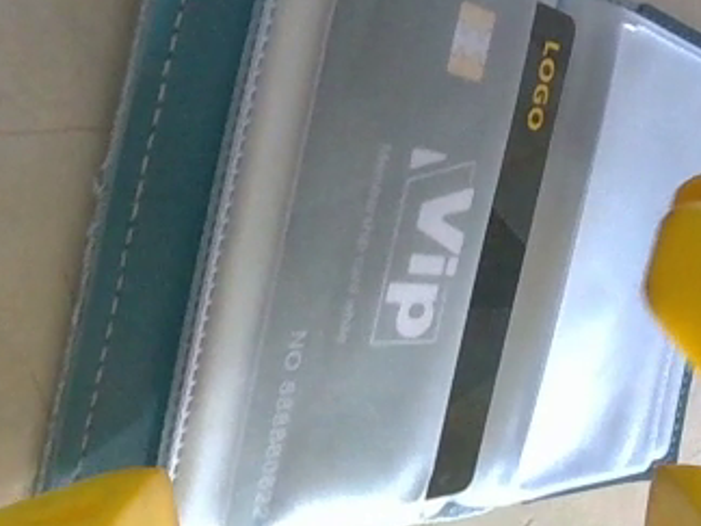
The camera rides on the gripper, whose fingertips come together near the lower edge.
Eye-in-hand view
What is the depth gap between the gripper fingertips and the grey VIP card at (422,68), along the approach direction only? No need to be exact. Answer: 2 in
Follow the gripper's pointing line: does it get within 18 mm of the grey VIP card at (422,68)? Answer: no
